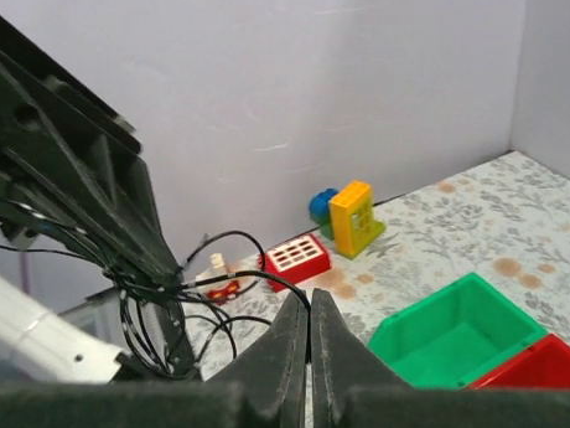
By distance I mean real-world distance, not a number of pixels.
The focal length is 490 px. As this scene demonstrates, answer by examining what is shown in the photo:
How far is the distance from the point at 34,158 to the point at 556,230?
2.524ft

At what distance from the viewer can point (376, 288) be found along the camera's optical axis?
2.333 ft

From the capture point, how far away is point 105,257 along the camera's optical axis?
0.18 m

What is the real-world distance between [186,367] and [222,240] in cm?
25.7

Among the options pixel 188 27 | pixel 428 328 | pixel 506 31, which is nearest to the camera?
pixel 428 328

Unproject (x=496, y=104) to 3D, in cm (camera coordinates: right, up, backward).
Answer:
(39.7, 20.5, -89.9)

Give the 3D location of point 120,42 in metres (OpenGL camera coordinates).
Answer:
(-0.212, 0.221, -0.653)

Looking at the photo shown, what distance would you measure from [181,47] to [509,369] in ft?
1.88

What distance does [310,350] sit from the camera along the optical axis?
95 millimetres

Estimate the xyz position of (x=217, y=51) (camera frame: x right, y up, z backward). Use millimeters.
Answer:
(-94, 227, -701)

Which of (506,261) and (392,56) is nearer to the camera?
(506,261)

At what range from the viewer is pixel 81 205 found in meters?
0.18

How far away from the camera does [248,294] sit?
748 millimetres

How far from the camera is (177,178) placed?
0.77 m

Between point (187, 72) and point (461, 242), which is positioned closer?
point (187, 72)

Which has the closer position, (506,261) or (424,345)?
(424,345)

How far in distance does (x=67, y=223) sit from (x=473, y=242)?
68.6 centimetres

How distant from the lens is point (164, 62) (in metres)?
0.68

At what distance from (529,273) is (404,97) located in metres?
0.36

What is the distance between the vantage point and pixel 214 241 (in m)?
0.85

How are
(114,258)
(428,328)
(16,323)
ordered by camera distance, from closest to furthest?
(114,258) → (16,323) → (428,328)

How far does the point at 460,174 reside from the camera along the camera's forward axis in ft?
2.98

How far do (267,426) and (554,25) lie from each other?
2.964 feet
